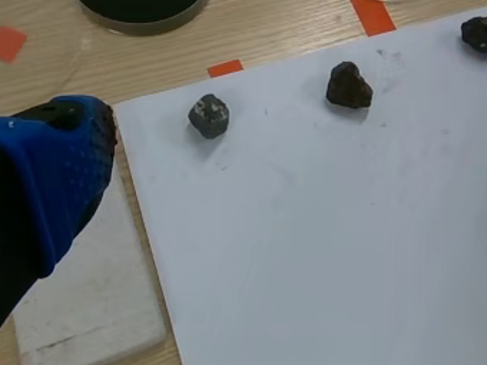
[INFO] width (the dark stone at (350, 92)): 2.3 centimetres
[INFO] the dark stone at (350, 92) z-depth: 31.8 centimetres
